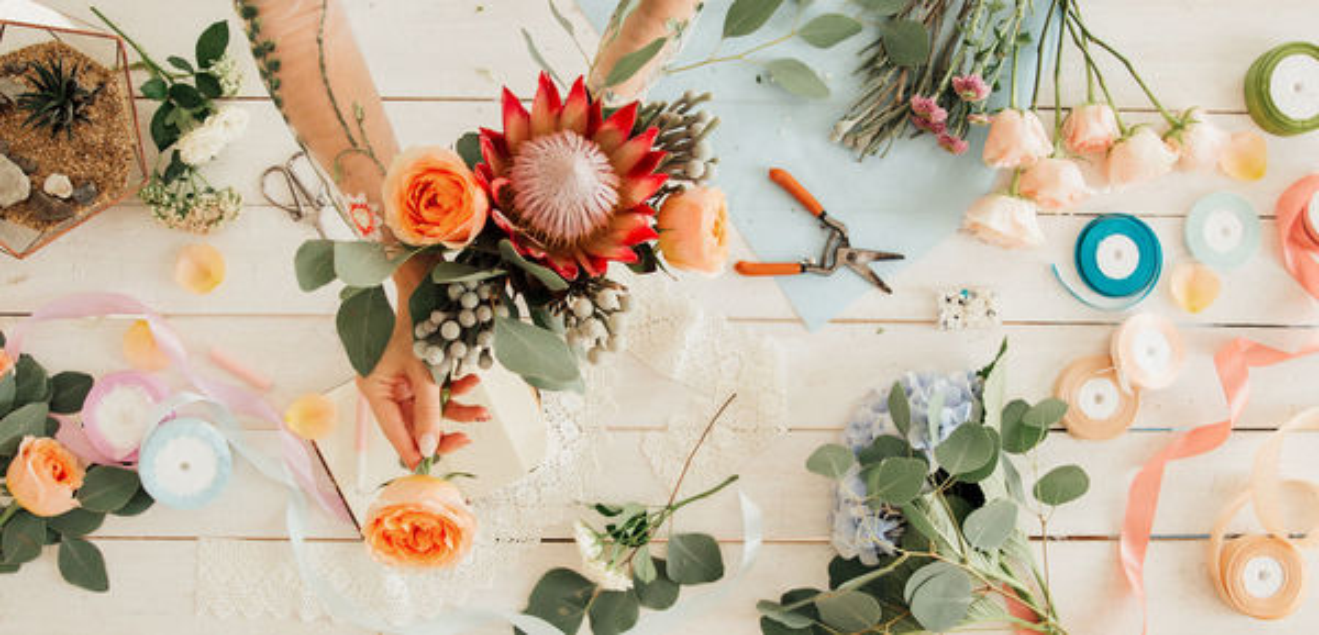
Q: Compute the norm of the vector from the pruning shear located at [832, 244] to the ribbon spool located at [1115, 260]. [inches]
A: ~10.1 in.
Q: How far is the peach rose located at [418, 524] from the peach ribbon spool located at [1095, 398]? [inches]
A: ~24.4 in.
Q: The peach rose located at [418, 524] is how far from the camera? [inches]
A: ~31.3 in.
